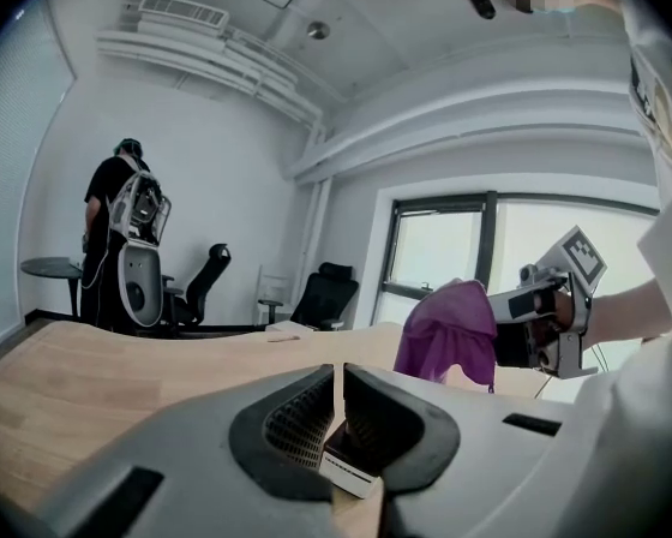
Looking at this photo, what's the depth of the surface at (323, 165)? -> 1.78 metres
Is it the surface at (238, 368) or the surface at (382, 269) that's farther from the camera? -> the surface at (382, 269)
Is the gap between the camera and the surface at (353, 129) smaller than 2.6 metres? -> yes
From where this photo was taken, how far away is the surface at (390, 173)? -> 1.49 metres
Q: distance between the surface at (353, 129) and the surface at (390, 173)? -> 0.51 metres
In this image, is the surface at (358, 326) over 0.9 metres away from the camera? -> yes
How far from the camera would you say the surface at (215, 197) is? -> 1.60 metres
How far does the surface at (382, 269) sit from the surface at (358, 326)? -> 0.58 metres
